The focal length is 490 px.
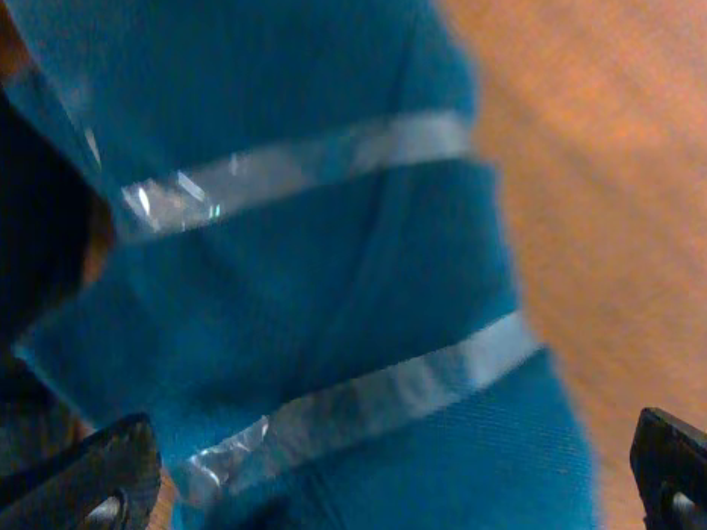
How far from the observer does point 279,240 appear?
0.405 ft

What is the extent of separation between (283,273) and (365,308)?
0.02m

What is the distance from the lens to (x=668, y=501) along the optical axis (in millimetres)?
79

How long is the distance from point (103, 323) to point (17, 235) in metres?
0.04

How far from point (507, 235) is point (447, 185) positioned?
0.268 ft

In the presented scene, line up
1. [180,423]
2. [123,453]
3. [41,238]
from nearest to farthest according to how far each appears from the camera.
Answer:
1. [123,453]
2. [180,423]
3. [41,238]

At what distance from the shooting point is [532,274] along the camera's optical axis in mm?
201

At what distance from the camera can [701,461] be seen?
70mm

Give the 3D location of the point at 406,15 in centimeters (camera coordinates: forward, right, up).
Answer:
(13.3, 1.5, 6.8)

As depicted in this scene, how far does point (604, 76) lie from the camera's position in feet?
0.72

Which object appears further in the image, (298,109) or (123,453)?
(298,109)

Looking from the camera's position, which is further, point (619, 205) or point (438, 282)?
point (619, 205)

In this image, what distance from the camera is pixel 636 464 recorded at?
9.1cm

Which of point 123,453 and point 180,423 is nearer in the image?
point 123,453

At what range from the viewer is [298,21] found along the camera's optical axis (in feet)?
0.41

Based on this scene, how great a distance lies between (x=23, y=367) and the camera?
134 millimetres

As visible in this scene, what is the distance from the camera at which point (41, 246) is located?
145 mm

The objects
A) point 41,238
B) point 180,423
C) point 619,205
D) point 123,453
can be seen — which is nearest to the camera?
point 123,453

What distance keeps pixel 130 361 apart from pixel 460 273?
3.41 inches

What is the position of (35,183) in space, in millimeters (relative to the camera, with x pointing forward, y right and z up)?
(146, -89, 23)

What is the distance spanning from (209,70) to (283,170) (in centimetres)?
3.1

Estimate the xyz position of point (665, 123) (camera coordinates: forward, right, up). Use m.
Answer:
(0.223, 0.151, 0.069)

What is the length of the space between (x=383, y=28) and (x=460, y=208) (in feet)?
0.17
